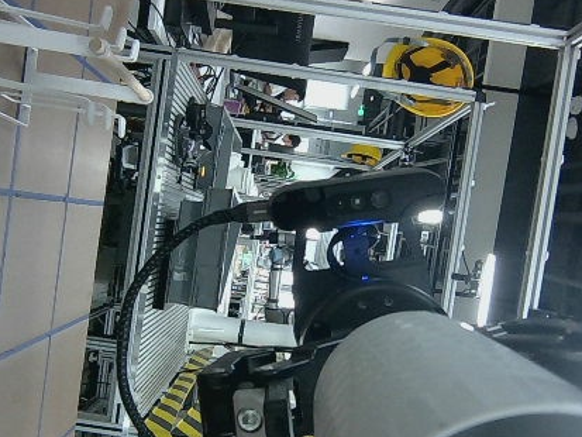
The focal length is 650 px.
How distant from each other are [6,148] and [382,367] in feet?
2.729

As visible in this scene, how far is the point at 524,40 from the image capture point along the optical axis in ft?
4.359

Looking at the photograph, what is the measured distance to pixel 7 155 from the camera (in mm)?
875

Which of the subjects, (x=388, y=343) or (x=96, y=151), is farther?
(x=96, y=151)

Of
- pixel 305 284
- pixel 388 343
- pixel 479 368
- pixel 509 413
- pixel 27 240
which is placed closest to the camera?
pixel 509 413

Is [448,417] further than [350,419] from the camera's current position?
No

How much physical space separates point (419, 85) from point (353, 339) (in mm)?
1799

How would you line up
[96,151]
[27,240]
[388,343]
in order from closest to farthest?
[388,343], [27,240], [96,151]

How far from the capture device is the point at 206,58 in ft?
6.568

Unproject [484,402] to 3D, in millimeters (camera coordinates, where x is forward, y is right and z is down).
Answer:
(120, 36, 34)

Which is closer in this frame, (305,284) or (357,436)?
(357,436)

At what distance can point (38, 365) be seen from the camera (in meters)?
1.098

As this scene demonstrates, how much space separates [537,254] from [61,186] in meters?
0.948

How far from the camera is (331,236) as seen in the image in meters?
0.322

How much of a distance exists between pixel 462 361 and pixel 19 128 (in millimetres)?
877

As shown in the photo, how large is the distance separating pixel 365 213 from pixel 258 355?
8.4 centimetres

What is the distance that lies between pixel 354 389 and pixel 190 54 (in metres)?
1.920

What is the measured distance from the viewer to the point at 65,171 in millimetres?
1113

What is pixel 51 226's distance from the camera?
1.074 meters

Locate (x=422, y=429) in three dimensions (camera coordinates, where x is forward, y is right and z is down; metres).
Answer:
(0.119, 0.024, 0.039)

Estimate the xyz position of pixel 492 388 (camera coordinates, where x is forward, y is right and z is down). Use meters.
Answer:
(0.128, 0.040, 0.033)

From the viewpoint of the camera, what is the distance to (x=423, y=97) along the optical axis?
6.782 feet

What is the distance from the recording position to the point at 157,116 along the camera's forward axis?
188.2cm
